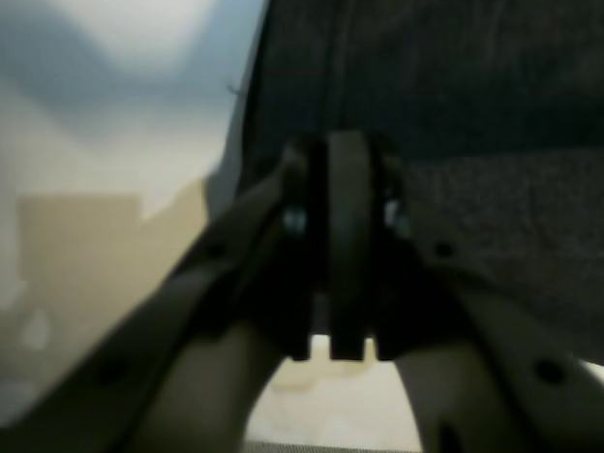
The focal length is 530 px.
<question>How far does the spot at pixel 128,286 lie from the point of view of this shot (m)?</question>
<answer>approximately 0.216 m</answer>
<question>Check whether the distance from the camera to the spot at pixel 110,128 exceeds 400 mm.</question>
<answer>no</answer>
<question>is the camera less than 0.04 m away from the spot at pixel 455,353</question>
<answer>no</answer>
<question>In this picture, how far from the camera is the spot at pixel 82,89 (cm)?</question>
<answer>approximately 19.9 cm</answer>
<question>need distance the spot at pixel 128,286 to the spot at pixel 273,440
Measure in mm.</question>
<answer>approximately 90 mm</answer>
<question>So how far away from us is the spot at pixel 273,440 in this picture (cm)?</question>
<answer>approximately 23.2 cm</answer>
